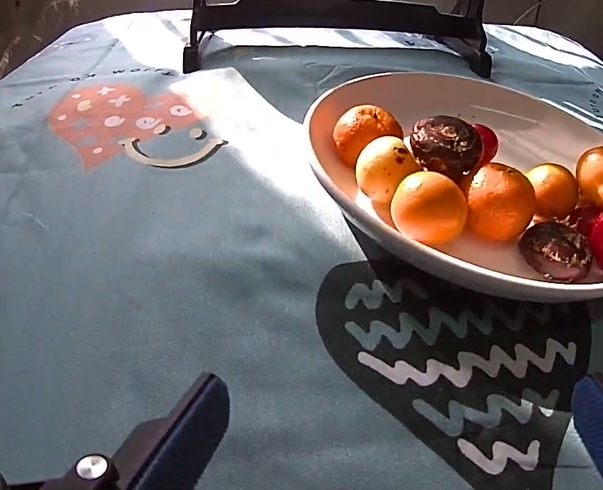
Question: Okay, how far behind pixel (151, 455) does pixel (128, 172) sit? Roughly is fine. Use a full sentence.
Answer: Taking pixel (151, 455) as the reference, pixel (128, 172) is farther away by 21 cm.

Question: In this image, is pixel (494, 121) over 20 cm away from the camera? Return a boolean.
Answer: True

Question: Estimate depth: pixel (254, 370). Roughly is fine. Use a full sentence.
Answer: Pixel (254, 370) sits 18 cm from the camera.

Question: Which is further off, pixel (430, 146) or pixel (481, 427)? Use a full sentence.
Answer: Ranking pixel (430, 146) and pixel (481, 427) by depth, the farther comes out as pixel (430, 146).

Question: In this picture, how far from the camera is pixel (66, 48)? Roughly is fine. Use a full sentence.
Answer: The camera sees pixel (66, 48) at a depth of 51 cm.

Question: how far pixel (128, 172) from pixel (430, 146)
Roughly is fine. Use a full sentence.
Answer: A straight line from pixel (128, 172) to pixel (430, 146) would be 20 cm long.

